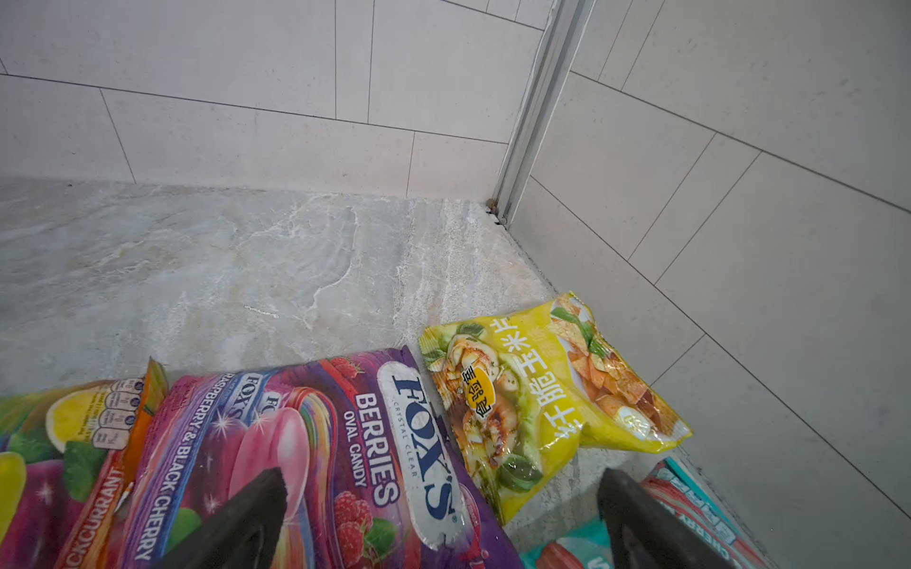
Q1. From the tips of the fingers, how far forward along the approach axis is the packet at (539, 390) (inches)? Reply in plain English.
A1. 3.3 inches from the fingertips.

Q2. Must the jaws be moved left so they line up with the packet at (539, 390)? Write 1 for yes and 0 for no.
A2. 0

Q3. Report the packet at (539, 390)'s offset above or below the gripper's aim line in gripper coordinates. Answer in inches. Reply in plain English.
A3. Move the gripper 1.5 inches down.

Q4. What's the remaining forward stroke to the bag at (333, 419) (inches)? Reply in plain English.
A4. Close to 2.3 inches.

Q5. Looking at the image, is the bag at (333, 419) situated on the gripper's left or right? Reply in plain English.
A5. Left for the bag at (333, 419).

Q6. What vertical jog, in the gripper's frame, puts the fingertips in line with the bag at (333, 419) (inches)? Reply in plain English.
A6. Shift 1.3 inches down.

